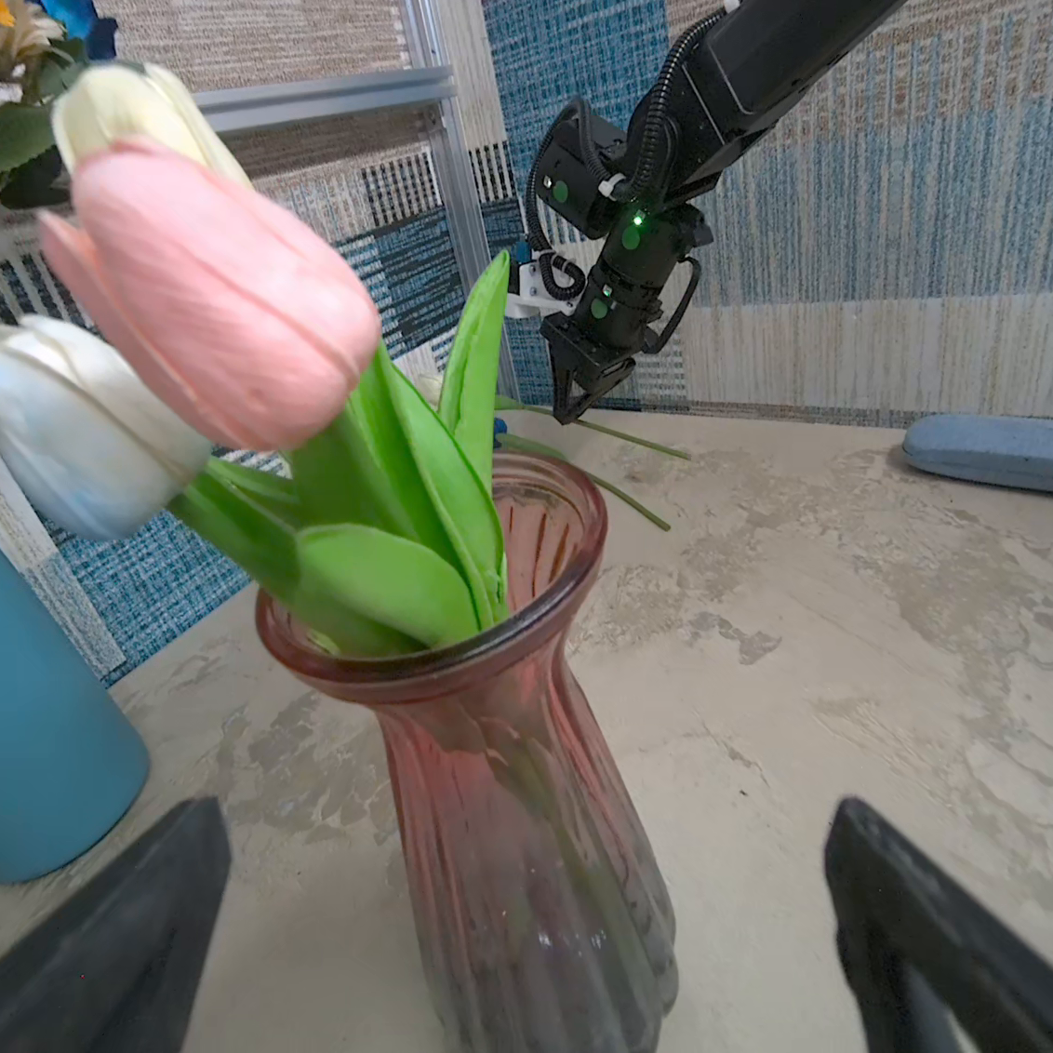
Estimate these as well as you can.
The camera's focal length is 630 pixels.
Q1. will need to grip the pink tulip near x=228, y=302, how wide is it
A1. Approx. 1.2 in.

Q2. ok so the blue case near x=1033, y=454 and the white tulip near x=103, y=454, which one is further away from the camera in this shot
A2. The blue case.

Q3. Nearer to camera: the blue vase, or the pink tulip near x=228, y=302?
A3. The pink tulip.

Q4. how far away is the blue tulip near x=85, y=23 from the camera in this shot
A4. Approx. 14.8 in.

